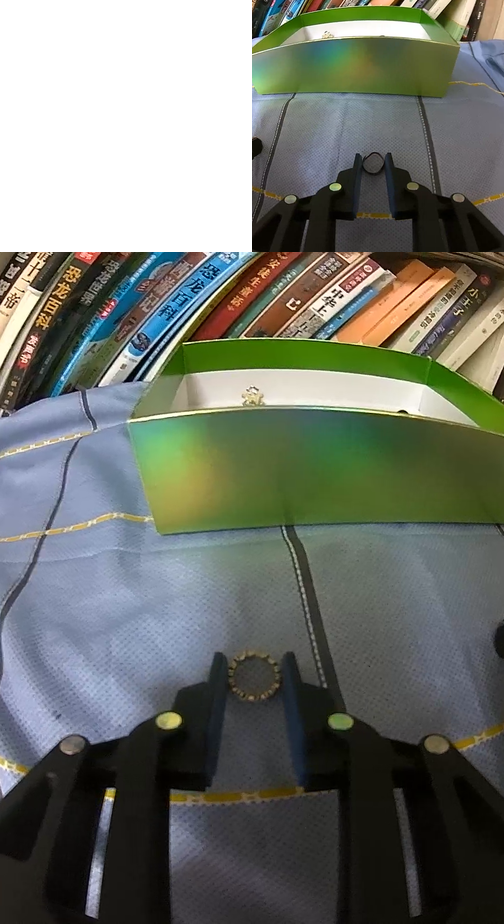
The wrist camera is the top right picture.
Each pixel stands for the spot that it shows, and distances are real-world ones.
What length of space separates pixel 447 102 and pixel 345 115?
12.5 cm

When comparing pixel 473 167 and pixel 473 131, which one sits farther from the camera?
pixel 473 131

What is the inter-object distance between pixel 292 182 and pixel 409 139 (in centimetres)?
12.0

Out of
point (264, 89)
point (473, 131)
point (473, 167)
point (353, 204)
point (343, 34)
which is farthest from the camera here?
point (343, 34)

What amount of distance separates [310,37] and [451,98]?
331 mm

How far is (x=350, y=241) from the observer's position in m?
0.091

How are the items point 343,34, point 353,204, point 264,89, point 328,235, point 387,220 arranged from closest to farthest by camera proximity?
1. point 328,235
2. point 353,204
3. point 387,220
4. point 264,89
5. point 343,34

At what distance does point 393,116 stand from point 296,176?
116mm

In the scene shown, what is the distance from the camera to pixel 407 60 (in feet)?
0.451

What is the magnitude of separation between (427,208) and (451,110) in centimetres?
13.6

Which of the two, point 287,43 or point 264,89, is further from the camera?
point 287,43

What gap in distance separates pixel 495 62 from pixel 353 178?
316mm

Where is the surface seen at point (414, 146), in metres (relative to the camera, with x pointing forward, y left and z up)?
(0.141, -0.034, -0.020)

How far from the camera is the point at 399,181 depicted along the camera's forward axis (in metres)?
0.085

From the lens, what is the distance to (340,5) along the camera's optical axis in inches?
9.67

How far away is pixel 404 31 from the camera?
0.278 m

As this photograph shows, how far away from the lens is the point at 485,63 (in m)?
0.247

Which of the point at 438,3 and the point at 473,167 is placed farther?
the point at 438,3

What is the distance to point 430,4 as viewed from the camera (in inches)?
9.07

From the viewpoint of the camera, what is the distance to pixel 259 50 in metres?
0.158

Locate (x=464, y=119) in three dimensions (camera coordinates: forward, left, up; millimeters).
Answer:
(159, -102, 7)

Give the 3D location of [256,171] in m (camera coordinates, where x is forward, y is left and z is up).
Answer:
(0.118, 0.130, -0.051)

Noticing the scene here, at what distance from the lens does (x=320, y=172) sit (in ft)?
0.410
